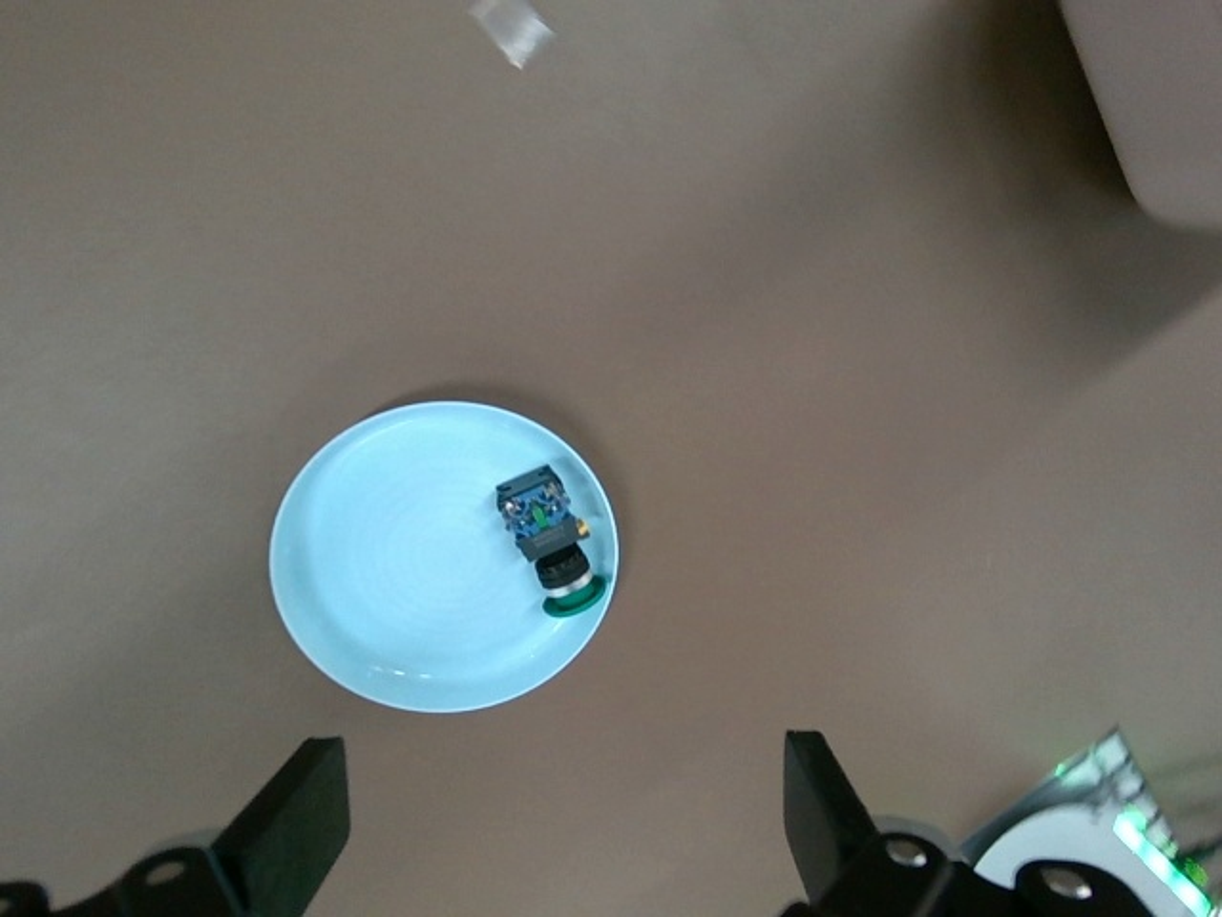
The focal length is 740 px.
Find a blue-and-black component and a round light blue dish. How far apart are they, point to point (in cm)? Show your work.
Blue-and-black component: at (531, 501), depth ~ 39.0 cm
Round light blue dish: at (405, 587), depth ~ 41.8 cm
Gap across the image ~ 9.0 cm
Depth gap = 41.8 - 39.0 = 2.8 cm
Distance = sqrt(gap across the image**2 + depth gap**2) = sqrt(9.0**2 + 2.8**2) = 9.4 cm
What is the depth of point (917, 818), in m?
0.56
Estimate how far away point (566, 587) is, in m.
0.41
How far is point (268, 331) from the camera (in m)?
0.36
